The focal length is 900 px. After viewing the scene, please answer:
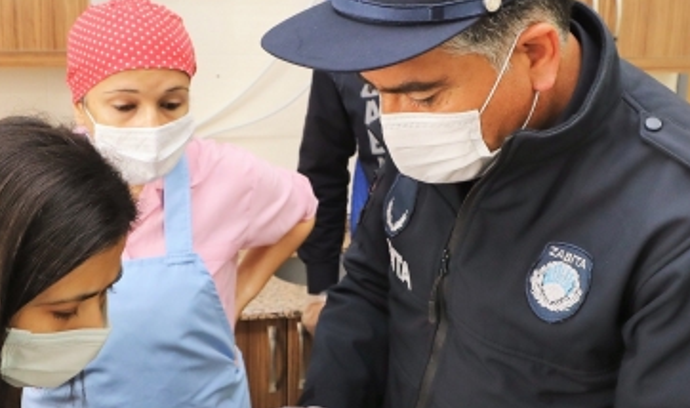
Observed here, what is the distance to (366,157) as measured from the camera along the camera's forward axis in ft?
7.31

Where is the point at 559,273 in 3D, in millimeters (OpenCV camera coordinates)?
(249, 82, 1049)

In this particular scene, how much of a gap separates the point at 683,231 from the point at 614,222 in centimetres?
8

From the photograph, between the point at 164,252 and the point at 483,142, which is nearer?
the point at 483,142

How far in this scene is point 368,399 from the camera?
1.43 m

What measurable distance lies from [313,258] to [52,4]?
0.92 metres

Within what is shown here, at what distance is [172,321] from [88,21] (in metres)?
0.53

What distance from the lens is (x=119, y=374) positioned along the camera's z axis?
1486 millimetres

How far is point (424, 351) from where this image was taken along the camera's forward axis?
3.97ft

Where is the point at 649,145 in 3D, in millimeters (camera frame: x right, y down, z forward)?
(346, -65, 1035)

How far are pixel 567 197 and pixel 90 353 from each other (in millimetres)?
578

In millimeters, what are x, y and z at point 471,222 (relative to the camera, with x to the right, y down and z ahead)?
(160, 24, 1142)

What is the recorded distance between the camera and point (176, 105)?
161 cm

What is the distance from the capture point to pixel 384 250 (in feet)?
4.75

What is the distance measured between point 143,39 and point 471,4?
749 mm

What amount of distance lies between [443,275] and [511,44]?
31 cm

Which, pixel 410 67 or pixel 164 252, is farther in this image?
pixel 164 252

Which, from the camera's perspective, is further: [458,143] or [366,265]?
[366,265]

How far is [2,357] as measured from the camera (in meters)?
0.96

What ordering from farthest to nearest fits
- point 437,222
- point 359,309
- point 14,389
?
point 359,309 > point 437,222 > point 14,389

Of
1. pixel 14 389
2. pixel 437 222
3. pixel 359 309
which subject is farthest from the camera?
pixel 359 309

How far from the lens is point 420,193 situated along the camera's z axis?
4.17 ft

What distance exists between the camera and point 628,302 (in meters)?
1.02
